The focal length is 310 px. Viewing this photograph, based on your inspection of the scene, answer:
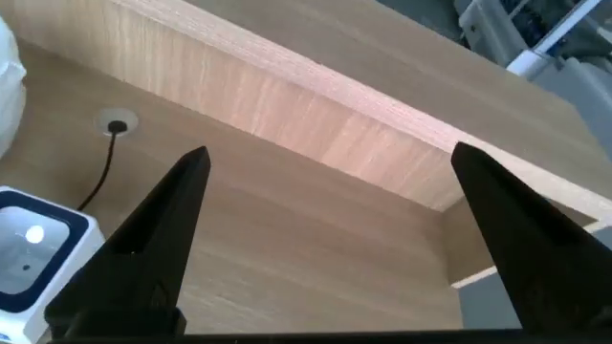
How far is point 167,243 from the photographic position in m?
0.086

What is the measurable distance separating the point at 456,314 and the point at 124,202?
0.501m

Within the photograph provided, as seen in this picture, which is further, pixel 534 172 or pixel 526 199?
pixel 534 172

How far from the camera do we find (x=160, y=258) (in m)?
0.081

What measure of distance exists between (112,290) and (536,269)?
10.4 centimetres

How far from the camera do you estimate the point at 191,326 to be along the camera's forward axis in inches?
13.20

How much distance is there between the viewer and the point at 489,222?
0.332 ft

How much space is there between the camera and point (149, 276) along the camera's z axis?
2.94 inches

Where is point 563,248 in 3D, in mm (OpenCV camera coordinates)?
(63, 19, 76)

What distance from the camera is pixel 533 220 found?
85mm

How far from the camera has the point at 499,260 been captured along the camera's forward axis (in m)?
0.096

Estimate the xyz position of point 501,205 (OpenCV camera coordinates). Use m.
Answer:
(0.061, 0.011, 0.095)

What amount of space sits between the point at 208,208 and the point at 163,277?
1.128 ft

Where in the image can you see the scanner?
(39,253)

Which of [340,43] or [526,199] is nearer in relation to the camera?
[526,199]

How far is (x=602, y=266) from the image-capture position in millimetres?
70

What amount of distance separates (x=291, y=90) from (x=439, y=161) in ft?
0.844

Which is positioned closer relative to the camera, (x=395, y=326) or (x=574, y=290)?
(x=574, y=290)
